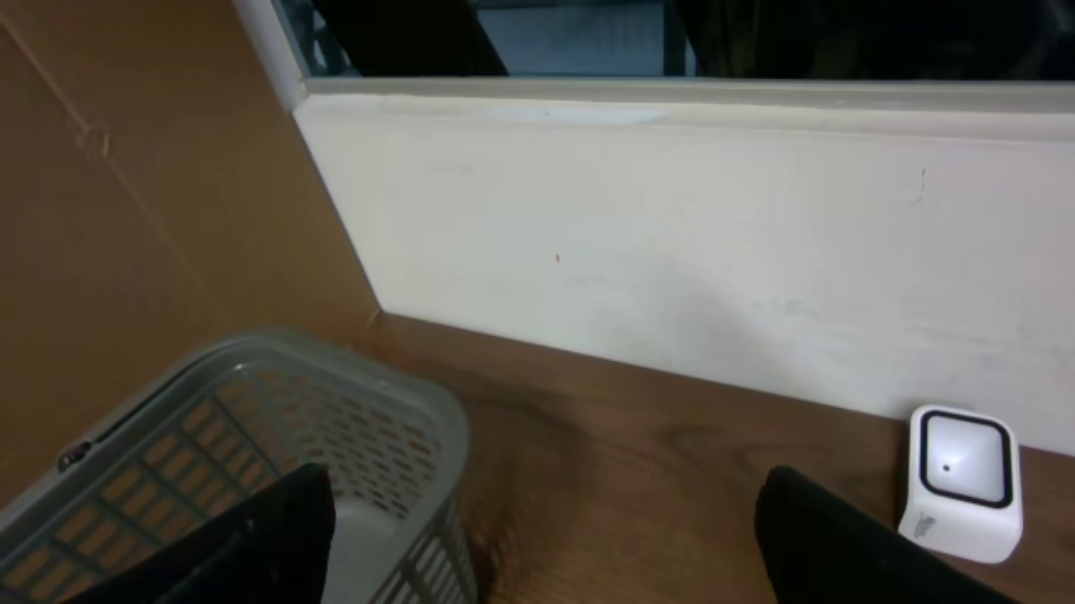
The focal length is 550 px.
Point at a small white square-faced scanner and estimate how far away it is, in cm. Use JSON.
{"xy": [961, 520], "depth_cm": 49.6}
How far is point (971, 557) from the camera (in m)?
0.52
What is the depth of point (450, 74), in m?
0.64
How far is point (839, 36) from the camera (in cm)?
47.5
